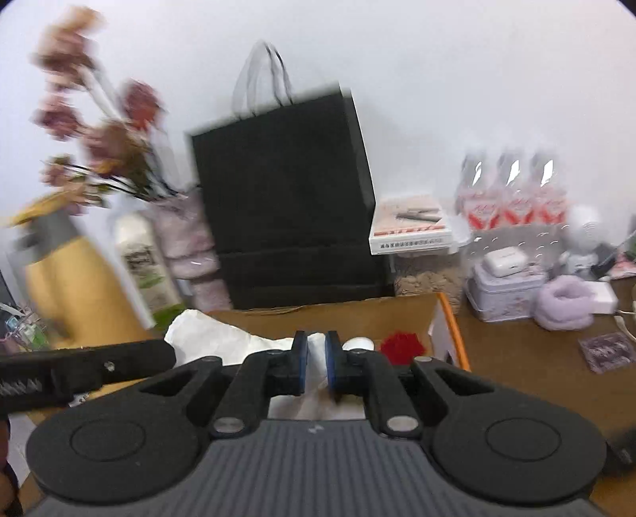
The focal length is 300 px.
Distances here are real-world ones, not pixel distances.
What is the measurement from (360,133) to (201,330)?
335 millimetres

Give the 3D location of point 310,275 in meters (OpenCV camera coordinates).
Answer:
(-0.012, 0.012, 0.428)

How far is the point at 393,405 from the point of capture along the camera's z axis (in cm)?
6.2

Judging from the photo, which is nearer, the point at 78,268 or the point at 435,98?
the point at 78,268

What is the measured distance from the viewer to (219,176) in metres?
0.399

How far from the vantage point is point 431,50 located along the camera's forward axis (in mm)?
322

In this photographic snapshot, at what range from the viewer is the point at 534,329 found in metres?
0.320

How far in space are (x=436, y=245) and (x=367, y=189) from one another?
12.4cm

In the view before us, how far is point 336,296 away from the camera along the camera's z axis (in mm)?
430

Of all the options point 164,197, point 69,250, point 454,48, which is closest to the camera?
point 69,250

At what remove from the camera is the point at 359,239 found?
378mm

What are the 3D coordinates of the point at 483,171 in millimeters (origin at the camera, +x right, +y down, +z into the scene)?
(247, -143, 379)

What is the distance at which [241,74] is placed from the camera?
1.325ft

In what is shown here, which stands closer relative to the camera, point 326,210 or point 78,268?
point 78,268

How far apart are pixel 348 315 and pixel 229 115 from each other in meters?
0.379

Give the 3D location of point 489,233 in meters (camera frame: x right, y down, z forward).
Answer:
(0.252, -0.050, 0.383)

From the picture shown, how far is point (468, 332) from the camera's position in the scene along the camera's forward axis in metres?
0.358

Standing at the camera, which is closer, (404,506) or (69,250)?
(404,506)

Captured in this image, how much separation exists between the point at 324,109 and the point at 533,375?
0.396 metres

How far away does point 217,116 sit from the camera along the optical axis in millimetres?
448

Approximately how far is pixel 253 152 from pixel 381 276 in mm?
241

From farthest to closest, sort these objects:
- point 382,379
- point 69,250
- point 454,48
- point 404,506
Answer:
point 454,48 → point 69,250 → point 382,379 → point 404,506

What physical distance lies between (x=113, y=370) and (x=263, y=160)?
1.006 feet
